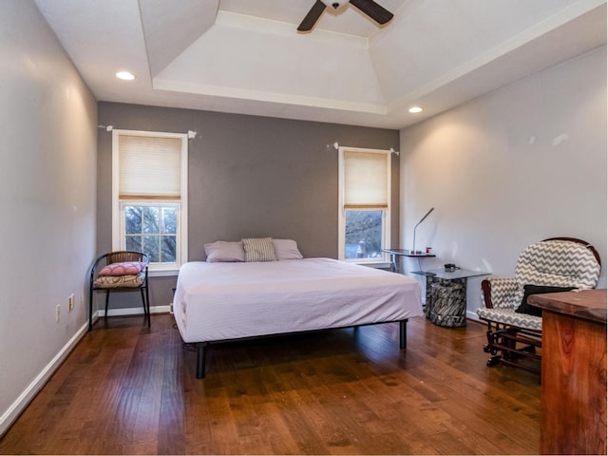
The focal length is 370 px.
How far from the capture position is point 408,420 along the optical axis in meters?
2.15

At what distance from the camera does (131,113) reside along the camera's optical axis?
446 centimetres

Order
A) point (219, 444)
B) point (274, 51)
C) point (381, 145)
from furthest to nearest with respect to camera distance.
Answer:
point (381, 145) → point (274, 51) → point (219, 444)

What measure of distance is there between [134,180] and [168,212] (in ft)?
1.77

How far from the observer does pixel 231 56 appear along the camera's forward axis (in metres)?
3.91

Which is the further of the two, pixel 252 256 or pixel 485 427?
pixel 252 256

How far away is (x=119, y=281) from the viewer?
3.81 m

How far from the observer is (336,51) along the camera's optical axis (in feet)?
13.7

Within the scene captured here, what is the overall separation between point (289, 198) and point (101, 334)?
2736 mm

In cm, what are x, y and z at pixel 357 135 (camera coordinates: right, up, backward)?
(79, 137, -548)

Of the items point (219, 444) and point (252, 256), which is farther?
point (252, 256)

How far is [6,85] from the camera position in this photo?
2.03m

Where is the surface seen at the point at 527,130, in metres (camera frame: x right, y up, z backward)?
(2.22, 0.97, -3.68)

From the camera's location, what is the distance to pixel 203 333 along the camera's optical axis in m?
2.57

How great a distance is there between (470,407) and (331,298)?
1172 mm

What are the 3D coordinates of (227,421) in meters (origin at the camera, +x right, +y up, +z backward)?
(-0.44, -1.11, -2.13)

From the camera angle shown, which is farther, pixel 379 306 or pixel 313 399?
pixel 379 306

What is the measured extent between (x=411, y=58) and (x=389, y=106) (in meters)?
0.89

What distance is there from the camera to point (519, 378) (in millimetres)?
2744

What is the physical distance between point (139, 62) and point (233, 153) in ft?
5.51

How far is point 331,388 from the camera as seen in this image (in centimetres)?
258

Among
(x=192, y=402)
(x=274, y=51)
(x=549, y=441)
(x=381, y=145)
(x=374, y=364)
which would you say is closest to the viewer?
(x=549, y=441)

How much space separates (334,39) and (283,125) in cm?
136
